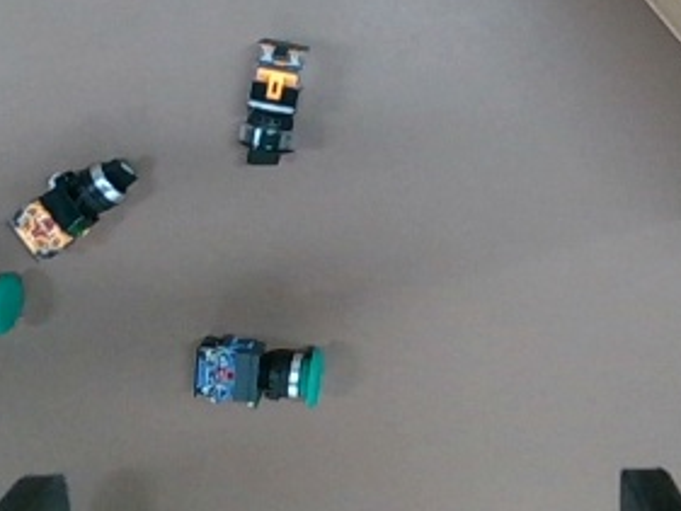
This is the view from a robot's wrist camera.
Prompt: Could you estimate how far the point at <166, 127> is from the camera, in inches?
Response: 23.6

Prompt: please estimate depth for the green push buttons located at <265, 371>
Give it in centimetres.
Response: 61.0

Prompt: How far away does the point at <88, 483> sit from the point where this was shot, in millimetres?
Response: 662

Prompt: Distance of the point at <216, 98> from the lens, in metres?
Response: 0.594

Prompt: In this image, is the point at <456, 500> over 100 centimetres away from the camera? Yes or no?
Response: No

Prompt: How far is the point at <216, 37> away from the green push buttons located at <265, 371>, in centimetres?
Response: 21.3

